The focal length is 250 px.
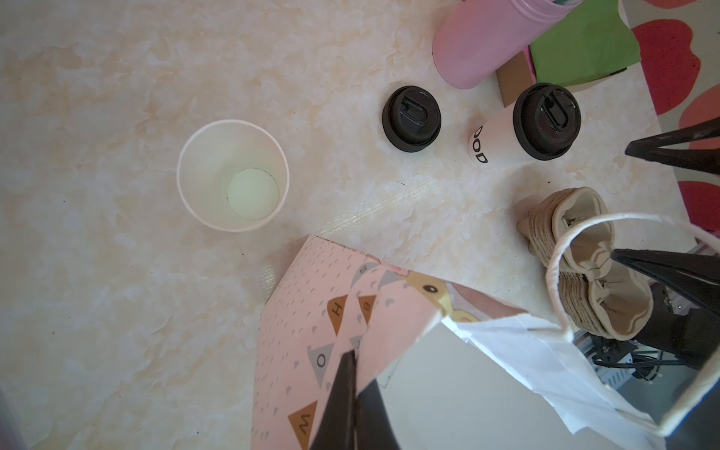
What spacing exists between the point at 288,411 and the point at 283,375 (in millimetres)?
28

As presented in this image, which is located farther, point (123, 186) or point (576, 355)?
point (123, 186)

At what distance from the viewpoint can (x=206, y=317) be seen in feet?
1.03

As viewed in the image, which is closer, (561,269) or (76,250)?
(76,250)

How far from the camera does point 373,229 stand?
1.214 feet

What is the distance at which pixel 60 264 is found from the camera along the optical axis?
282 mm

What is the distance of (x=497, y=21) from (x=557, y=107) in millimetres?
119

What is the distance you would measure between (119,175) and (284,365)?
310 millimetres

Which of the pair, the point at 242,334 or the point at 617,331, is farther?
the point at 617,331

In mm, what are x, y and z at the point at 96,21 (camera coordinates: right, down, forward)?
(-308, -222, 300)

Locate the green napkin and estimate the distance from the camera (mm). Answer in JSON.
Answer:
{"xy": [584, 47], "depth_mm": 427}

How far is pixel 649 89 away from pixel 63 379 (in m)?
1.11

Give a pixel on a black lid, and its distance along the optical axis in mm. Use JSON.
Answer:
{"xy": [546, 121], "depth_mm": 298}

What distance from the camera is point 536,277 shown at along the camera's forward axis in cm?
43.4

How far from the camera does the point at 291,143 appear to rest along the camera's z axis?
1.141 ft

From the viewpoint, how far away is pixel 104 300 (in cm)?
29.0

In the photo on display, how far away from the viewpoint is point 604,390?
0.433ft

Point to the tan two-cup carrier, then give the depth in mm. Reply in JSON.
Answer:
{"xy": [623, 304], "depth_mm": 393}

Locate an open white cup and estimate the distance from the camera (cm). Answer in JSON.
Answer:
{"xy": [233, 175], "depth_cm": 30.7}

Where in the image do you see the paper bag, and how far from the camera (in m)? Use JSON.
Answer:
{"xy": [311, 311], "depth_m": 0.160}

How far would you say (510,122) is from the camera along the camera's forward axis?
1.038 ft

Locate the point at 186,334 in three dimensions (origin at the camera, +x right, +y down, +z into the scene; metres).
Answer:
(-0.205, 0.131, 0.308)
